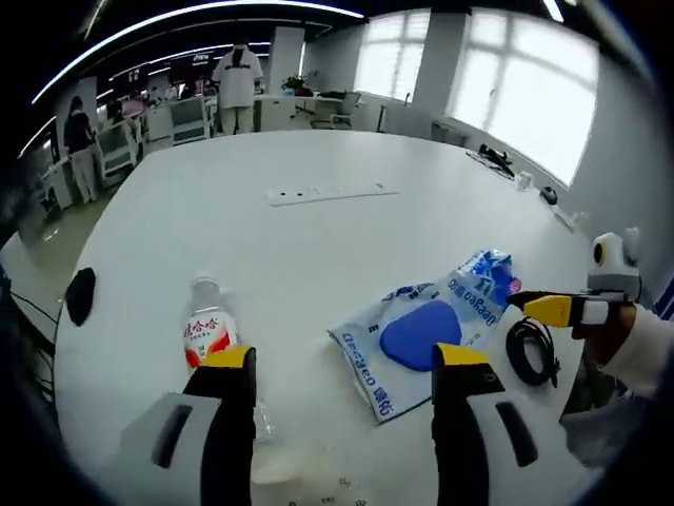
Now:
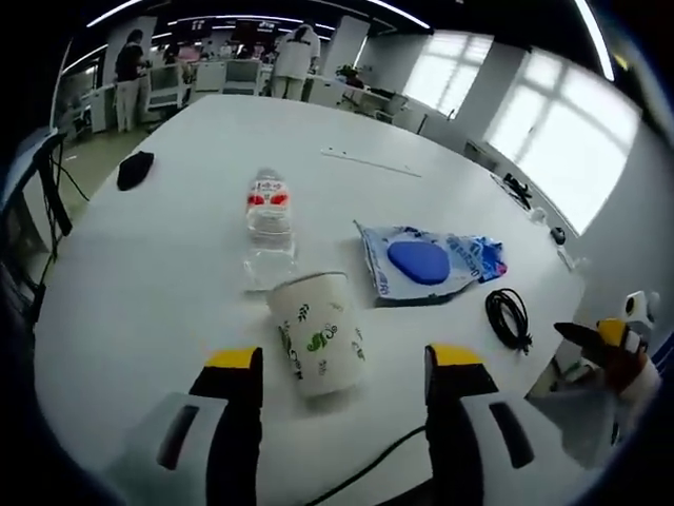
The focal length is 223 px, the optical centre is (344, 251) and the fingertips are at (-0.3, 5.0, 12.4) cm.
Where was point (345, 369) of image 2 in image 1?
out of view
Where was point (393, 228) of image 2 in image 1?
[381, 302]
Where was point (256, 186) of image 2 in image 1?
[187, 329]
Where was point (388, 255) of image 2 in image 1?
[381, 348]
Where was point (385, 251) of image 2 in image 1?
[378, 344]
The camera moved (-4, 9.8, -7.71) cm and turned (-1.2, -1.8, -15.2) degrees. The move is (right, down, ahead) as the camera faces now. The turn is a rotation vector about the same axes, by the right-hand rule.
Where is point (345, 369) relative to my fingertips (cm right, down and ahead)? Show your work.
Same point in image 1: out of view, so can't triangulate
Depth by eye ≈ 13.0 cm
Right of the camera ≈ 0.1 cm
Down from the camera ≈ 7.7 cm
From the fingertips = (right, down, depth) - fingertips = (0.1, 7.7, 13.0) - (-0.3, 5.0, 12.4) = (0.4, 2.7, 0.6) cm
Between the fingers? no
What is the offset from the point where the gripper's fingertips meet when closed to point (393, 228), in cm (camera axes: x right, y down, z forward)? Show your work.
Same point in image 1: (381, 302)
Lens distortion: small
Without the rotation = (381, 302) rotated by (1.2, 1.8, 15.2) degrees = (374, 306)
Parallax in y = 306 - 228 = 78 px
Pixels from centre = 306 - 251 = 55 px
Depth = (focal length · move down - pixels from centre · move ahead) / parallax = (223 · 9.8 - 55 · (-7.71)) / 78 = (2185.4 - (-424.05)) / 78 = 2609.45 / 78 = 33.5 cm
Right of the camera = (x - centre x) · depth / focal length = (393 - 344) · 33.5 / 223 = 7.4 cm
Down from the camera = (y - centre y) · depth / focal length = (228 - 251) · 33.5 / 223 = -3.5 cm
From the fingertips = (right, down, depth) - fingertips = (7.4, -3.5, 33.5) - (-0.3, 5.0, 12.4) = (7.7, -8.5, 21.1) cm
Between the fingers? no
